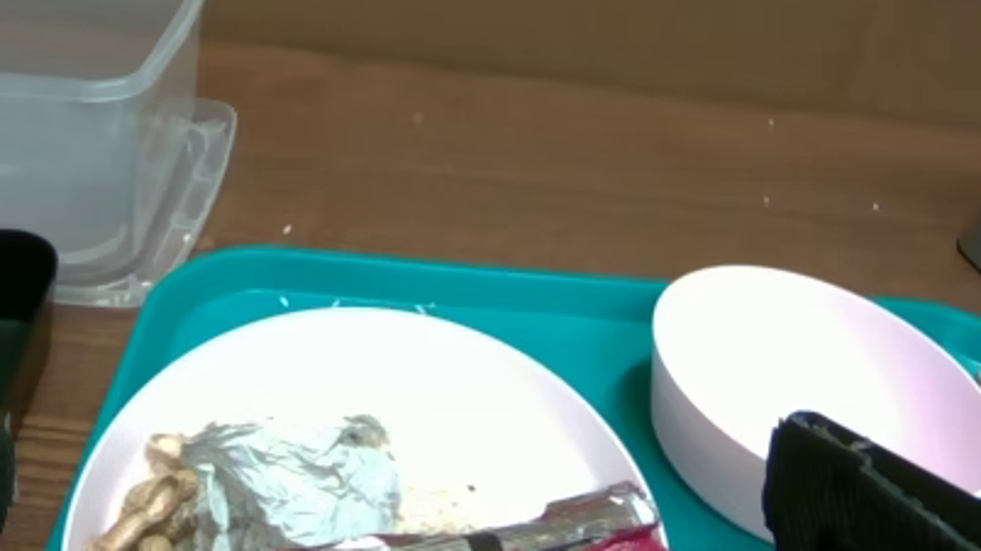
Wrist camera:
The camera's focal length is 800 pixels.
Left or right of the gripper: the plate at x=345, y=366? Left, I think.
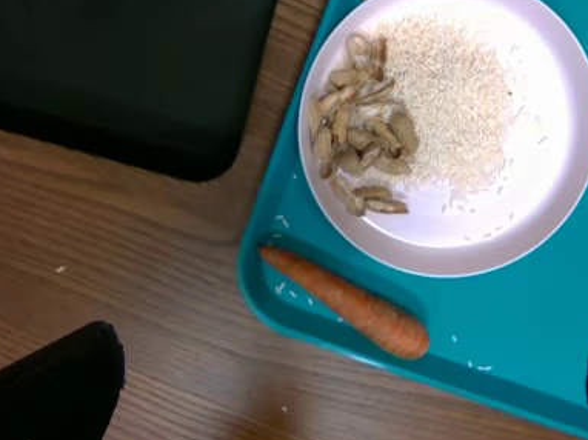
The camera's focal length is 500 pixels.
Left or right of the gripper: the plate at x=541, y=188? Right, I think.
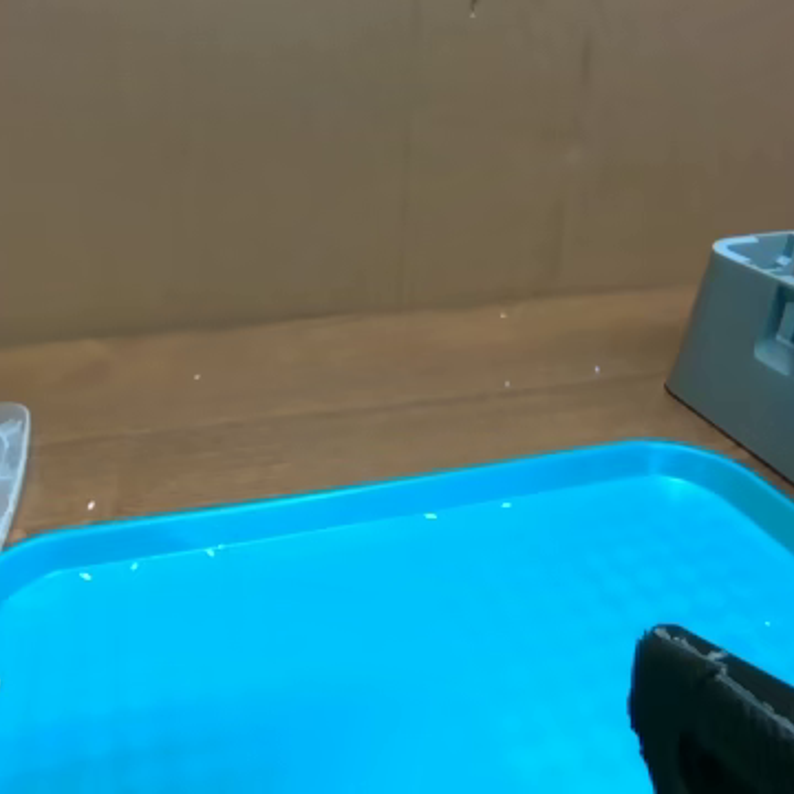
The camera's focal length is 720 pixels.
Left or right of the gripper: the teal tray at x=424, y=596? Right, I think.
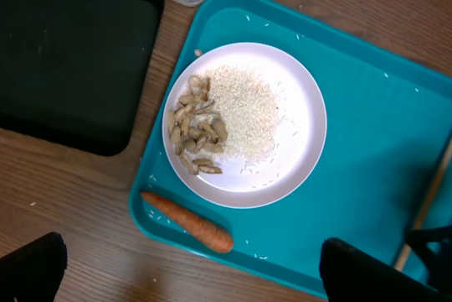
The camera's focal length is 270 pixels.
Left or right of the gripper: the white round plate at x=295, y=154? Right, I think.
